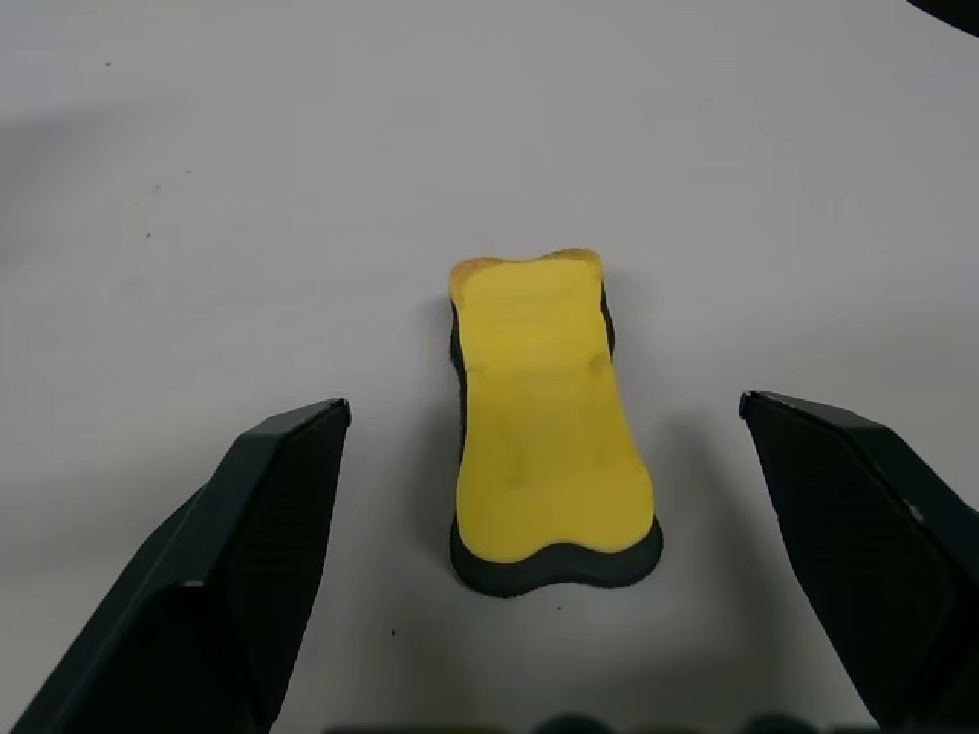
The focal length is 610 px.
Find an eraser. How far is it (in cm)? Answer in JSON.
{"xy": [549, 422], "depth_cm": 10.6}
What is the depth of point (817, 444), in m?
0.08
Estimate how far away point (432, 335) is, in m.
0.14
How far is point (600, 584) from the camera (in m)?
0.10
